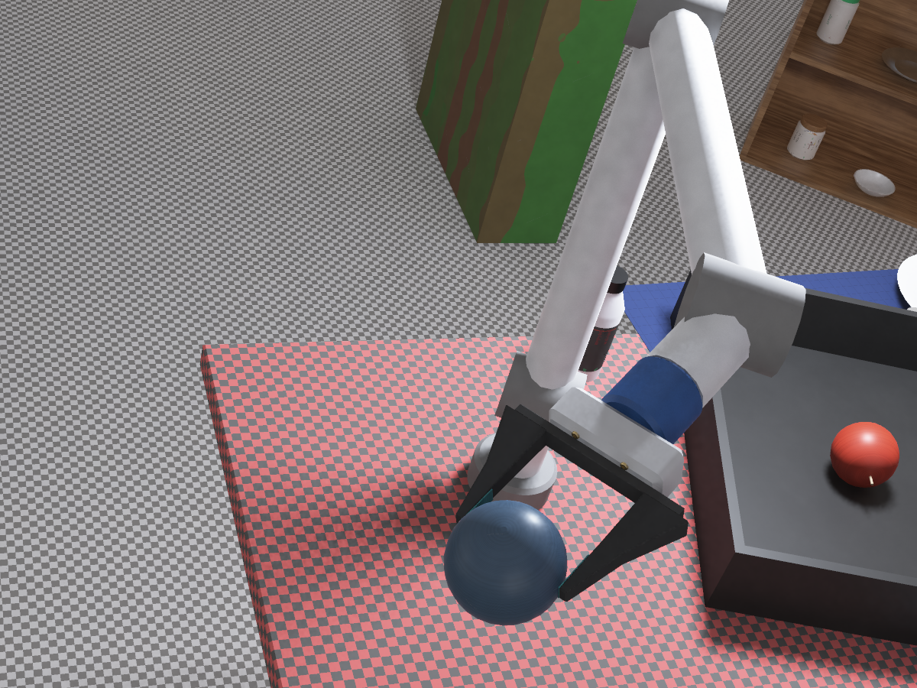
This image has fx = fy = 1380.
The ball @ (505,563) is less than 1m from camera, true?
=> yes
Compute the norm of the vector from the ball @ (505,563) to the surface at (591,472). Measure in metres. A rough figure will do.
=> 0.1m
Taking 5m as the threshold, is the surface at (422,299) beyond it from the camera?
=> no
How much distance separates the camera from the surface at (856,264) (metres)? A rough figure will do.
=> 3.1m
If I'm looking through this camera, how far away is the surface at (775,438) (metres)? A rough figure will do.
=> 1.4m
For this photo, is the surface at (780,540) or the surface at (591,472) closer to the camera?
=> the surface at (591,472)
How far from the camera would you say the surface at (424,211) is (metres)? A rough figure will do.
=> 2.9m
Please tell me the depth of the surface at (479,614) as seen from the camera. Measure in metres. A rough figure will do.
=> 0.7m
